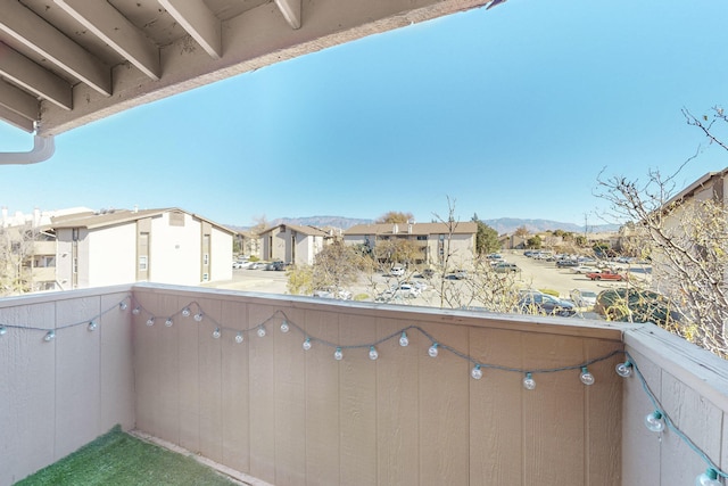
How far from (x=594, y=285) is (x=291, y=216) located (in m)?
9.45

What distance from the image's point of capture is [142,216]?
7.71 m

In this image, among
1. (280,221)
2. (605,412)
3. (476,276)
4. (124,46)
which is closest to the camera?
(605,412)

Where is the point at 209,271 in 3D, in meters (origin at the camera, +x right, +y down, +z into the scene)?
(-3.65, 0.67, 7.13)

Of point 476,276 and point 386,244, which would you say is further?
point 386,244

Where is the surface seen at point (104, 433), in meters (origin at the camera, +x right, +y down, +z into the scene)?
(-1.36, 0.99, 1.58)

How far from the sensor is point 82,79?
115cm

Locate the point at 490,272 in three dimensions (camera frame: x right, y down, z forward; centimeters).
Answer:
(140, 33, 332)

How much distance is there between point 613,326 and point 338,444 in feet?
3.35

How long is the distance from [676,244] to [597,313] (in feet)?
3.92

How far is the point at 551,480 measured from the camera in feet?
2.90

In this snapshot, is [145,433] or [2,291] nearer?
[145,433]

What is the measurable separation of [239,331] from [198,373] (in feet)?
1.19

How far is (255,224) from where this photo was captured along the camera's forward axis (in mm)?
8094

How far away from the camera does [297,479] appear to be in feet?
4.09

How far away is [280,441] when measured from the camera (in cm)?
128

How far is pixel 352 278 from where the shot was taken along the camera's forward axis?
550 centimetres

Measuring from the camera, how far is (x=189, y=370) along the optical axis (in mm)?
1521

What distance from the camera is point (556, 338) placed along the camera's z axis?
0.87 meters

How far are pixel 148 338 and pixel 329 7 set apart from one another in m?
1.79

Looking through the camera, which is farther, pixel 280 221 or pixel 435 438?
pixel 280 221

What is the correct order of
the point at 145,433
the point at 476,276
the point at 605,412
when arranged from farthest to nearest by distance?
the point at 476,276, the point at 145,433, the point at 605,412

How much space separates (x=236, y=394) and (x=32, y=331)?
96cm
